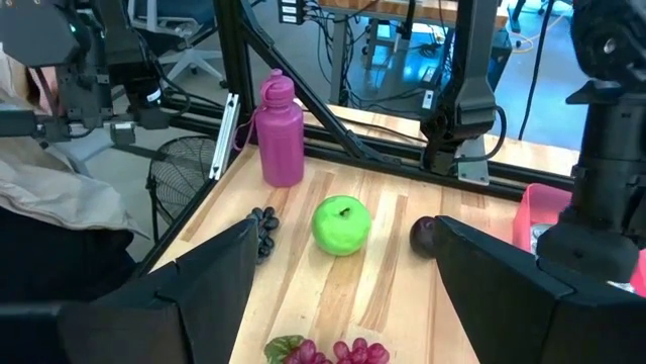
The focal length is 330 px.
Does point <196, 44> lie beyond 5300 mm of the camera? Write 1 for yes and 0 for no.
0
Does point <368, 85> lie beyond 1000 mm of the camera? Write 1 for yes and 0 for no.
1
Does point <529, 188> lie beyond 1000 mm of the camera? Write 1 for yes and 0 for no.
0
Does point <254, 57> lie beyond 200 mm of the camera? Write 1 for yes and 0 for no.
1
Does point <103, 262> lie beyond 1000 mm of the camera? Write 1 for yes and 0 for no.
0
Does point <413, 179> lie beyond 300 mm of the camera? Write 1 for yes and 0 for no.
1
